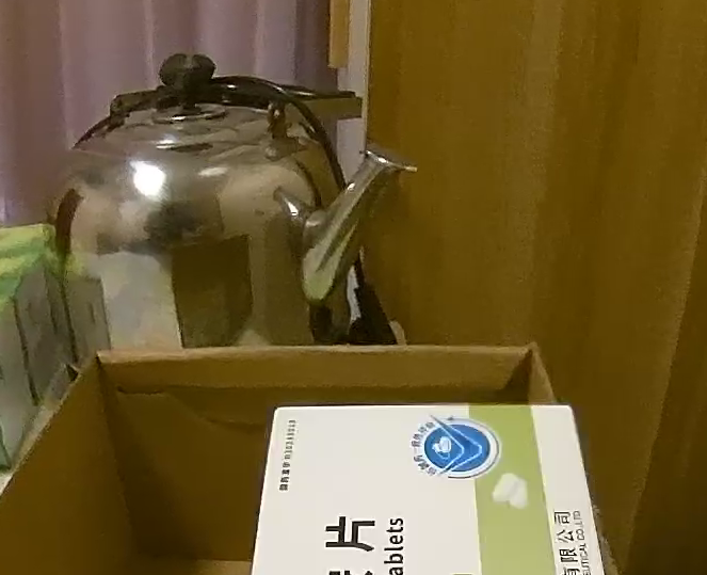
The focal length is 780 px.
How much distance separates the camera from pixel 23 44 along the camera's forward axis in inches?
54.17

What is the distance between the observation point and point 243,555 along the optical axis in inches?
16.01

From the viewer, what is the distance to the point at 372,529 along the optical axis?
0.140 meters

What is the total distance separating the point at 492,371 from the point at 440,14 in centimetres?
35.7

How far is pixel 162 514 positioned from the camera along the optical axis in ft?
1.304

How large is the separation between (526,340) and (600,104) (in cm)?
22.5

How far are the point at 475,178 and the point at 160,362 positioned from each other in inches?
14.57

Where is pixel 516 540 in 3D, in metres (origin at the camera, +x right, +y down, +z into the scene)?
(0.029, 0.045, 0.136)

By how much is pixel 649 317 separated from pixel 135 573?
52.1 cm

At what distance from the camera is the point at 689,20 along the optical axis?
2.000 feet

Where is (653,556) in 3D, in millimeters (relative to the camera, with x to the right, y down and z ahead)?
(343, 298, 830)

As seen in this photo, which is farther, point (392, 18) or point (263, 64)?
point (263, 64)

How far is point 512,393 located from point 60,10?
1337 mm

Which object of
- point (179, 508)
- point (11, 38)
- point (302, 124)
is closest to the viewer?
point (179, 508)

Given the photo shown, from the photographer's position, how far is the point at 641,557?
0.831m

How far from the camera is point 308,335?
55.5 centimetres

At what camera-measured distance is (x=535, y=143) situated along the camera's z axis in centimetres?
64.6

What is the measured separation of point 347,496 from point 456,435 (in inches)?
1.05

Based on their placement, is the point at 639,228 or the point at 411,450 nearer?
the point at 411,450

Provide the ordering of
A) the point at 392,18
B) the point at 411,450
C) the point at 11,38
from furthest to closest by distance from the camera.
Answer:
1. the point at 11,38
2. the point at 392,18
3. the point at 411,450

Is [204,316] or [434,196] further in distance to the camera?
[434,196]

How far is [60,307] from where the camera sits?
1.809 ft

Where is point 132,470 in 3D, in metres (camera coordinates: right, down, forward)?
(-0.113, 0.088, 0.387)
